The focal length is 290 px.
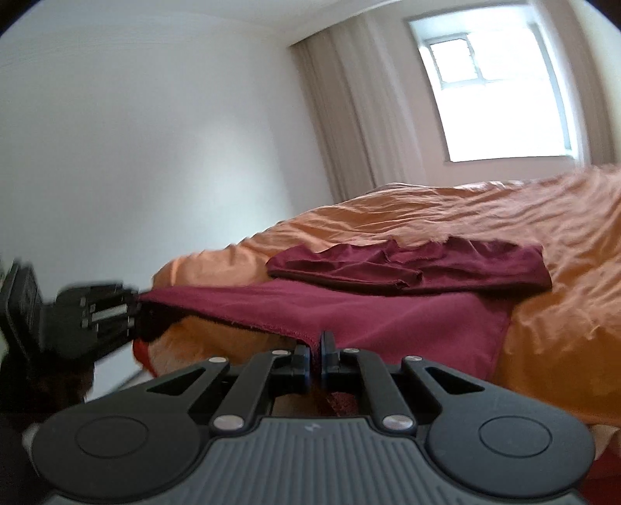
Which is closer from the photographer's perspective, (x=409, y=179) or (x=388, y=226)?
(x=388, y=226)

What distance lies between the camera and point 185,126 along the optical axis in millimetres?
1817

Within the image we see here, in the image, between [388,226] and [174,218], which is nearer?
[388,226]

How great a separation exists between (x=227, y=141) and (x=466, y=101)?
8.826 ft

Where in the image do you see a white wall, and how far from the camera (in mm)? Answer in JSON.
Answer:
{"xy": [136, 155], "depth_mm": 1540}

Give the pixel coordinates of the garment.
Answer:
[388, 315]

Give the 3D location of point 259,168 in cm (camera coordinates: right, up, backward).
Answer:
(-49.0, 91.4, -243.9)

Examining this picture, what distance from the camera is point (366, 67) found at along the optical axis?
248.3cm

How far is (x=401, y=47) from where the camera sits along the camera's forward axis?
7.379 ft

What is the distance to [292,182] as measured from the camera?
9.167 ft

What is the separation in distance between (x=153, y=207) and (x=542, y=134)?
3.820 meters

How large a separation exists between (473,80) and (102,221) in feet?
12.623

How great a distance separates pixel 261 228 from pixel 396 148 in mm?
1618

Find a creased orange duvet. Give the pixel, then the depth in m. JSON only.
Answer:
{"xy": [543, 233], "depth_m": 0.472}

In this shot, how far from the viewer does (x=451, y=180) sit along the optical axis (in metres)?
2.617

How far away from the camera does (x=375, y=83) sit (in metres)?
2.525

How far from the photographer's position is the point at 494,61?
2.173 metres

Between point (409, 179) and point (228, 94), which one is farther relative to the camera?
point (409, 179)

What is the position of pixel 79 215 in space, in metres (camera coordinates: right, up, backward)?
(-1.393, 0.325, -1.274)

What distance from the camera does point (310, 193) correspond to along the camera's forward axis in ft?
9.909
